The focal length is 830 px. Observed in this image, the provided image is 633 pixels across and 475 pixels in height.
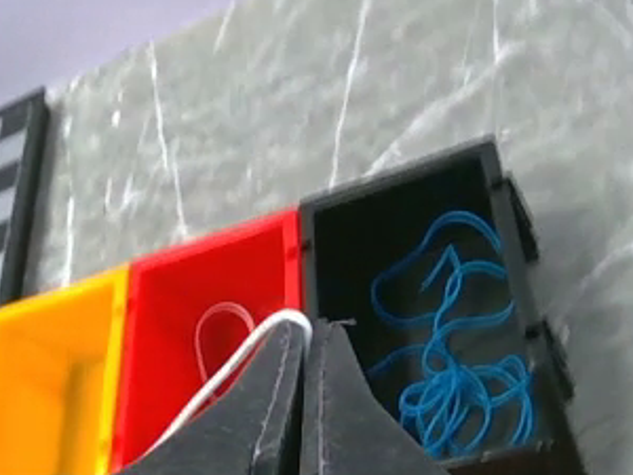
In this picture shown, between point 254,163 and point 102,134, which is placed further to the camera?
point 102,134

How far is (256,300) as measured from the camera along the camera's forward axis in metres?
0.549

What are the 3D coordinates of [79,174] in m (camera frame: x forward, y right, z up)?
(0.746, -0.212, 0.056)

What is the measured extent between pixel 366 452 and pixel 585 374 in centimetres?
38.1

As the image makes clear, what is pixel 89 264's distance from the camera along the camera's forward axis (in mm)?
674

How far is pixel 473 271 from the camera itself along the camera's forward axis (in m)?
0.484

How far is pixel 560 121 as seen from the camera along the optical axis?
53.5 centimetres

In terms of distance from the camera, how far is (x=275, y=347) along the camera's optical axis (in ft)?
0.425

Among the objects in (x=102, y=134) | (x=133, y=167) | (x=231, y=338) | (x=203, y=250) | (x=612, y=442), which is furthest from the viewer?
(x=102, y=134)

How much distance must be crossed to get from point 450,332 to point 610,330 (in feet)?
0.291

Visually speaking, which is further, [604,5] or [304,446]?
[604,5]

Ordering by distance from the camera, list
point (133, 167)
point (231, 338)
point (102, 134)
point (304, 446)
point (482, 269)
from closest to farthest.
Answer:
1. point (304, 446)
2. point (482, 269)
3. point (231, 338)
4. point (133, 167)
5. point (102, 134)

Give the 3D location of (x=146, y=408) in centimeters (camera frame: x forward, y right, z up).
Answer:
(48.4, -9.8, -9.9)

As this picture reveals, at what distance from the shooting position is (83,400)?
1.952 feet

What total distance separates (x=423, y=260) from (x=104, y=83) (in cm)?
43.1

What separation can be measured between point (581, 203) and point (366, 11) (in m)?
0.277

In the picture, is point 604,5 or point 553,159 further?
point 604,5

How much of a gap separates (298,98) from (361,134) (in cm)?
8.0

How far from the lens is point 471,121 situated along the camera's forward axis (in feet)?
1.866

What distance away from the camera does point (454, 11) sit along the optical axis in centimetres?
63.5

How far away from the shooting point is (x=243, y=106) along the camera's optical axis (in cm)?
69.0

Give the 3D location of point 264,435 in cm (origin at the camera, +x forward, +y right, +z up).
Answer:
(9.2, -0.6, -2.2)

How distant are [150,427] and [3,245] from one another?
299 mm
